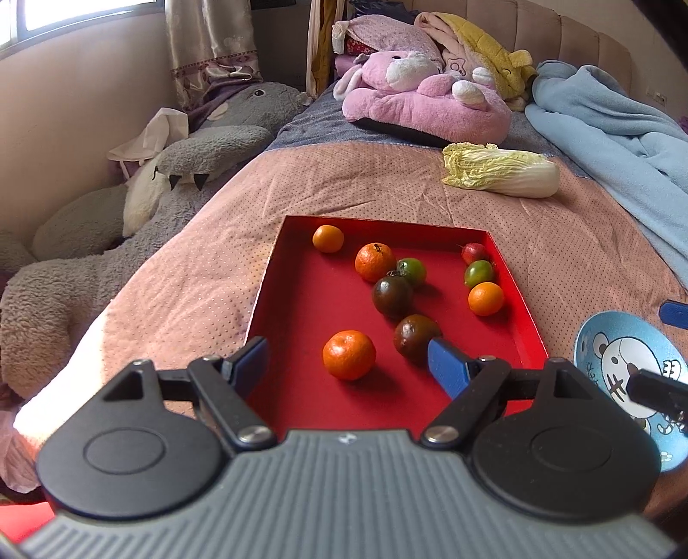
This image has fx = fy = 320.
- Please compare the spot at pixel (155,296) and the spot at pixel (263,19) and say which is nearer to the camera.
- The spot at pixel (155,296)
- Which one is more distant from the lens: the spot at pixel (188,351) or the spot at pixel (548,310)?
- The spot at pixel (548,310)
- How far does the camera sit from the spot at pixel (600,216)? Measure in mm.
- 433 mm
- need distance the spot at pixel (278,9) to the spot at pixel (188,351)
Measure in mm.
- 1696 mm
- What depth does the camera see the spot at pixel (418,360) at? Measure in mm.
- 243 mm
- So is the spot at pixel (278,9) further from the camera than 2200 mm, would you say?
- No
